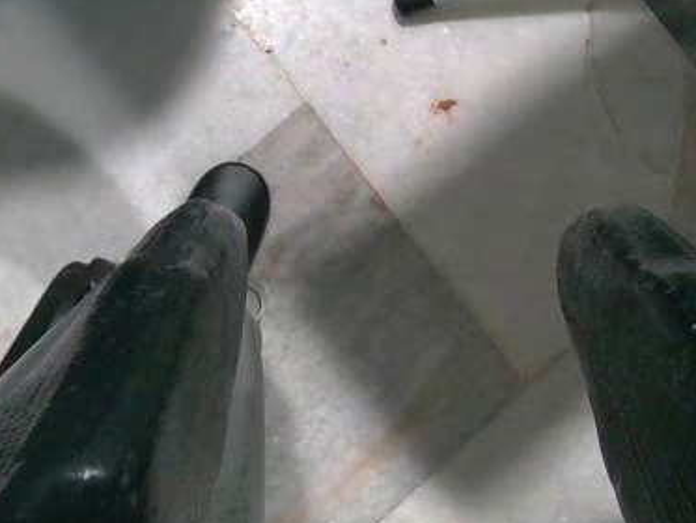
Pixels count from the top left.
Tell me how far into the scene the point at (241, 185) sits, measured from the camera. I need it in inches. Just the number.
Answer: 24.1
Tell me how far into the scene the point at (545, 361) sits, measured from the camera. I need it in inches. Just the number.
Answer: 26.4
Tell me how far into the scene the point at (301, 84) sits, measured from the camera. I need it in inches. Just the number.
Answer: 25.0
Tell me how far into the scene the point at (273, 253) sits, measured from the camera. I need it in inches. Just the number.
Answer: 25.3
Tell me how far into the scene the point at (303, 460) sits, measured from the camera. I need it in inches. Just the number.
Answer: 26.0
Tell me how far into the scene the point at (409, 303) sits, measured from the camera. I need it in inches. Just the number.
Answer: 25.8
